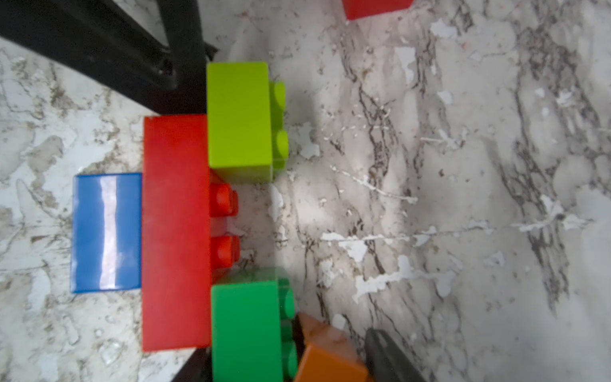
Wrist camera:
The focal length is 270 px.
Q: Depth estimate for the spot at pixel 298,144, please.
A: Maybe 4.5 inches.
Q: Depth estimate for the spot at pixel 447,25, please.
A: Maybe 5.2 inches.
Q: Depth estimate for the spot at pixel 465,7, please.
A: Maybe 5.3 inches.
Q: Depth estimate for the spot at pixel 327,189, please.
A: Maybe 4.5 inches.
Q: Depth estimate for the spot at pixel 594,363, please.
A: Maybe 4.7 inches.
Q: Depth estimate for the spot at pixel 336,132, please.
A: Maybe 4.7 inches.
